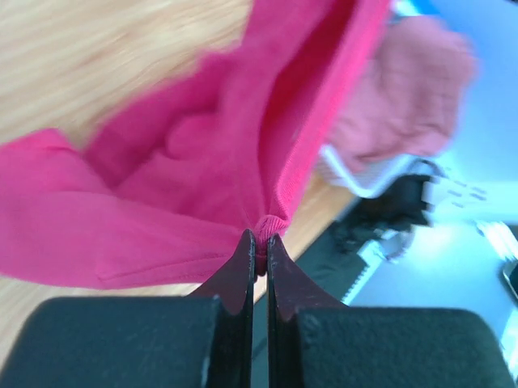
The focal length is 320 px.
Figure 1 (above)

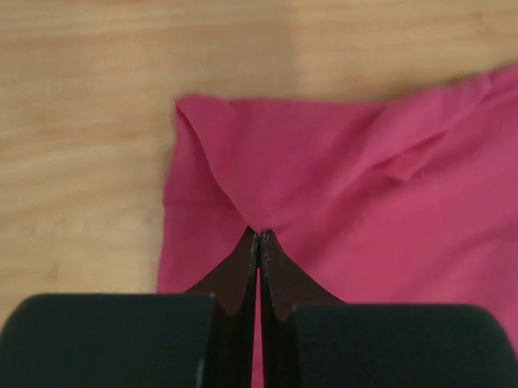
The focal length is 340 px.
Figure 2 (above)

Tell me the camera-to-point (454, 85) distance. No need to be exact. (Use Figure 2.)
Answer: The depth is 208 mm.
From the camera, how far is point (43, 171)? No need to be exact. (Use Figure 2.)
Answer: 181 mm.
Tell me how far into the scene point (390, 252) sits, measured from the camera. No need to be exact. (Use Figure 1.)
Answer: I'd say 635 mm.
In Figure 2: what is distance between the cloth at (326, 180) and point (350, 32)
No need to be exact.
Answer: ~90 mm
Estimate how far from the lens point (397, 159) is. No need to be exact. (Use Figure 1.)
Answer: I'd estimate 540 mm.
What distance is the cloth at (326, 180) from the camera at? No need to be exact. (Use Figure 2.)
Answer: About 192 mm.
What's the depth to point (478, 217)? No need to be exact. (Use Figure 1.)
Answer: It's about 439 mm away.
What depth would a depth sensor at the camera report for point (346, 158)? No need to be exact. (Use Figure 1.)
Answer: Approximately 545 mm.
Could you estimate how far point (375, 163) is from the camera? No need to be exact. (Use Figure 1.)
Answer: Point (375, 163) sits about 560 mm away.
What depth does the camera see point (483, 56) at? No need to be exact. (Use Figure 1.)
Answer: Its depth is about 586 mm.
